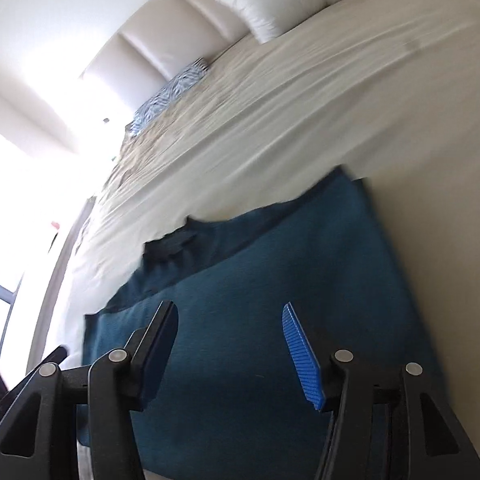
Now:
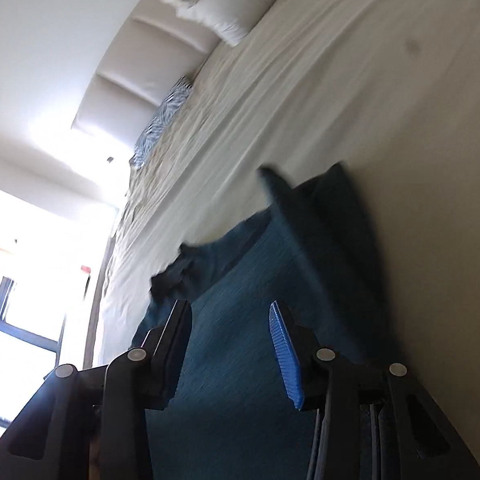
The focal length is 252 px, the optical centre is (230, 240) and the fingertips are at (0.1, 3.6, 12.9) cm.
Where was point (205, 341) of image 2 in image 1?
[205, 312]
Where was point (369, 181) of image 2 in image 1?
[388, 199]
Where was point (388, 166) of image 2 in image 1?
[405, 191]
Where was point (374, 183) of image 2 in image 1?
[392, 203]
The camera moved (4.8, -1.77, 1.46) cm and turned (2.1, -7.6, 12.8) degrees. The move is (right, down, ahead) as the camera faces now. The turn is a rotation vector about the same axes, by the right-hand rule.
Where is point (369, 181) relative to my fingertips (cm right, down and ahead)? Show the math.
Match in image 1: (388, 199)
Lens distortion: too large to triangulate
Estimated depth ≈ 16.7 cm
Right of the camera ≈ 10.5 cm
Down from the camera ≈ -4.5 cm
Offset = (right, down, depth) - fingertips = (10.5, -4.5, 16.7) - (0.1, 3.6, 12.9) = (10.4, -8.1, 3.8) cm
Between the fingers? no
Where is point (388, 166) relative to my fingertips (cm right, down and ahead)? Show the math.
Match in image 1: (405, 191)
Lens distortion: too large to triangulate
Estimated depth ≈ 15.5 cm
Right of the camera ≈ 11.8 cm
Down from the camera ≈ -5.5 cm
Offset = (right, down, depth) - fingertips = (11.8, -5.5, 15.5) - (0.1, 3.6, 12.9) = (11.7, -9.1, 2.6) cm
Between the fingers? no
